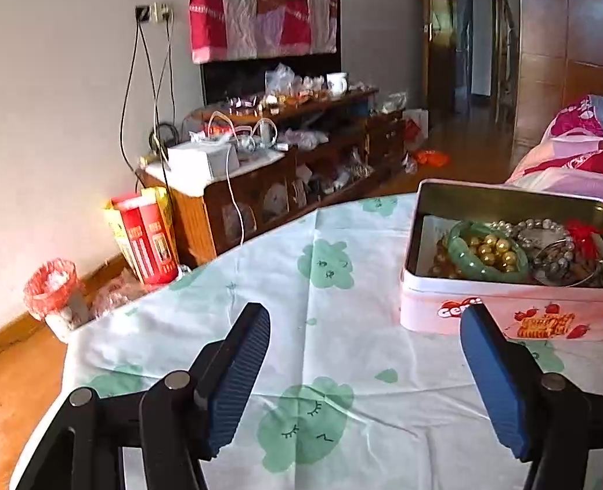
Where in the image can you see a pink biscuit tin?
(529, 320)

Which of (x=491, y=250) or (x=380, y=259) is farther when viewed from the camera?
(x=380, y=259)

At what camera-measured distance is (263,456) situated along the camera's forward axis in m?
0.17

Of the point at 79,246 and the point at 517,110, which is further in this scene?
the point at 517,110

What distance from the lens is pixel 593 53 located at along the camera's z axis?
1.79 meters

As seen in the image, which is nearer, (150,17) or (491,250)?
(491,250)

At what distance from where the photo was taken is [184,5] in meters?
1.22

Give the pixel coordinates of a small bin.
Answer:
(53, 292)

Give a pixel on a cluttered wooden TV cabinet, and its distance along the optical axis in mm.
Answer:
(279,159), 1303 mm

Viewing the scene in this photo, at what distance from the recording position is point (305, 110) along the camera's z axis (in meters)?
1.33

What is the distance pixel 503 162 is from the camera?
2254 millimetres

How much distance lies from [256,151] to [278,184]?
170 millimetres

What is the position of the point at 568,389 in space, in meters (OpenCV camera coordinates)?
(0.060, 0.036, 0.061)

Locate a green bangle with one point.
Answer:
[482, 246]

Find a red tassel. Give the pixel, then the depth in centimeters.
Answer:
[584, 237], 22.2 centimeters

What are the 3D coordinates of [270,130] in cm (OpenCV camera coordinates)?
(-12.3, -41.2, 126.0)

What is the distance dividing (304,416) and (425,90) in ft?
10.73

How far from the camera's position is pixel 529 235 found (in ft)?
0.94

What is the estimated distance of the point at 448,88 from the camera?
323.2 cm

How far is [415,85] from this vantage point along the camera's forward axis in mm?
2811

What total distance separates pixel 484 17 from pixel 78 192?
4.17 metres

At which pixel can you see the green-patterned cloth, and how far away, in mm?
[337,403], 192 mm

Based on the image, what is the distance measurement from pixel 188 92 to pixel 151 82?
18.9 centimetres
